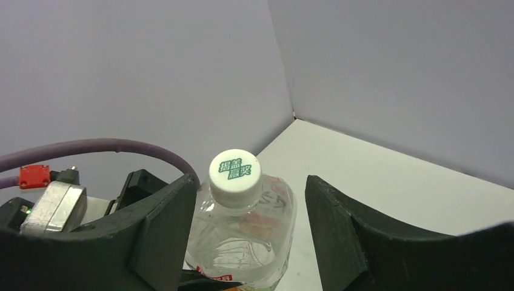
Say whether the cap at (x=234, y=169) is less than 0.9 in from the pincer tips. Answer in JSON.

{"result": true}

